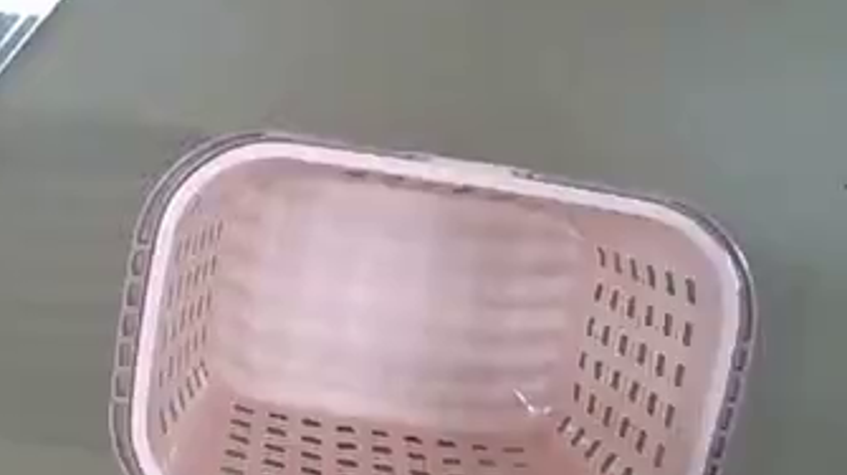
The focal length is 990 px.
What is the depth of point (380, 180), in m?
0.62
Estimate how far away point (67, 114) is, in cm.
61.7
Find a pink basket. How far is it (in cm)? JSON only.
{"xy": [640, 372], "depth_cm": 54.8}
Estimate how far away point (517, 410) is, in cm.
65.2
